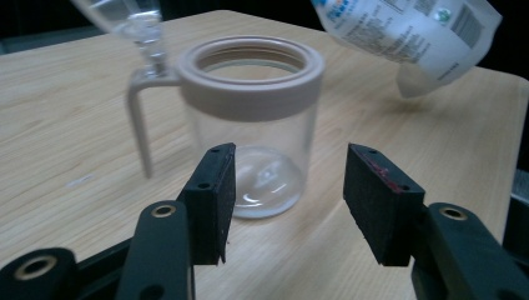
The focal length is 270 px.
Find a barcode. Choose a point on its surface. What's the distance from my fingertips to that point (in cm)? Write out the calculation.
Where the fingertips would meet: at (287, 168), depth ≈ 11.4 cm
Barcode: at (465, 28), depth ≈ 23.0 cm
Ahead = object depth − fingertip depth = 23.0 − 11.4 = 11.6 cm
Right of the fingertips ≈ 16.3 cm
Down from the fingertips ≈ -11.2 cm
Total distance = √(ahead² + right² + down²) = √(11.6² + 16.3² + (-11.2)²) = 22.9 cm
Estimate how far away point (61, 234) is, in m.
0.17
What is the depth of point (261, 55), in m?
0.17
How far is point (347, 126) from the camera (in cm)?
26.2
